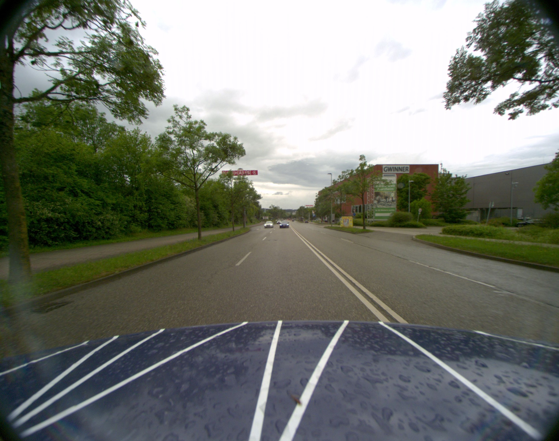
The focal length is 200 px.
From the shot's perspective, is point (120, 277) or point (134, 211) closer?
point (120, 277)

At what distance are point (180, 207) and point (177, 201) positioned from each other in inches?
28.7

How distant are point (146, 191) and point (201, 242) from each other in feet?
42.5

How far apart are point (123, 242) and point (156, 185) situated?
31.7ft

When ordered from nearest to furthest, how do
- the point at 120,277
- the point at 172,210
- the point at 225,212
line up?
the point at 120,277, the point at 172,210, the point at 225,212

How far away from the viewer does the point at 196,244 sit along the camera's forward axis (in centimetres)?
1252

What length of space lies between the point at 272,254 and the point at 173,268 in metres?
4.33

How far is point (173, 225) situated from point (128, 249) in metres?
12.4

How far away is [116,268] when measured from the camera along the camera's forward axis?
21.5 feet

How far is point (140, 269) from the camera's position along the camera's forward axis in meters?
6.94

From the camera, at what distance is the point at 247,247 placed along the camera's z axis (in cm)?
1243

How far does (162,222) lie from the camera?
2080cm

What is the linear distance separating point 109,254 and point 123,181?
8832mm

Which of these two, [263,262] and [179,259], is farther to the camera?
[179,259]

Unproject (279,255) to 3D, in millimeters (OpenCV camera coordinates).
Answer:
(-33, 1559, 9388)

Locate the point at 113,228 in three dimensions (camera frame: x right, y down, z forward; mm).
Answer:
(-12477, 403, 14678)

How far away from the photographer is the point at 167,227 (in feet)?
72.3

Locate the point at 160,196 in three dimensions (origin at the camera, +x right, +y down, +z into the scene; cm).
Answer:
(-1298, -282, 2114)

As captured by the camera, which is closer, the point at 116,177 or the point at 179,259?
the point at 179,259

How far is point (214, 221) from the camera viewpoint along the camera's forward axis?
3421 centimetres

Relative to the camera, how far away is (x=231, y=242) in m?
15.9

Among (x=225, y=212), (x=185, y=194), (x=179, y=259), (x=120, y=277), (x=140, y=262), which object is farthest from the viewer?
(x=225, y=212)

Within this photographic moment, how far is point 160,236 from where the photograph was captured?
745 inches
